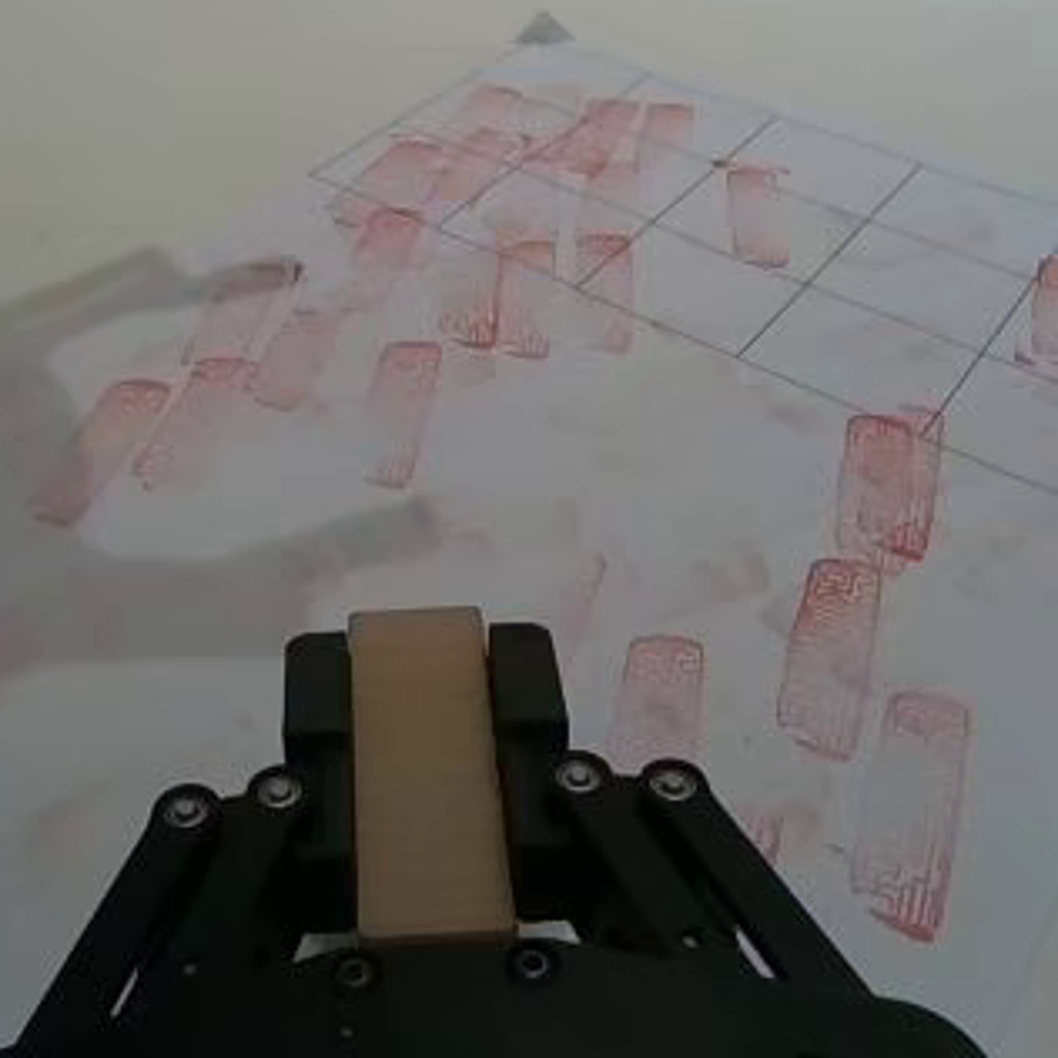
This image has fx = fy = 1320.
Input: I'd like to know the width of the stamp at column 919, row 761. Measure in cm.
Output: 1.4
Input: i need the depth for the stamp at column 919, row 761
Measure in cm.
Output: 19.5
